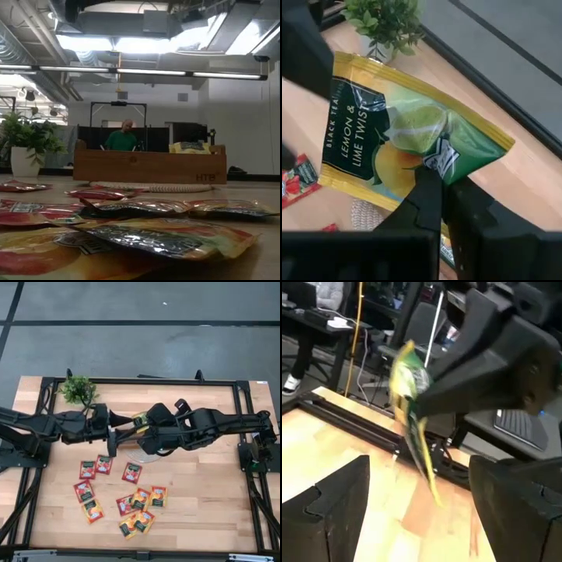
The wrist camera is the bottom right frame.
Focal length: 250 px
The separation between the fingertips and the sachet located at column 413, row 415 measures 0.05 m.
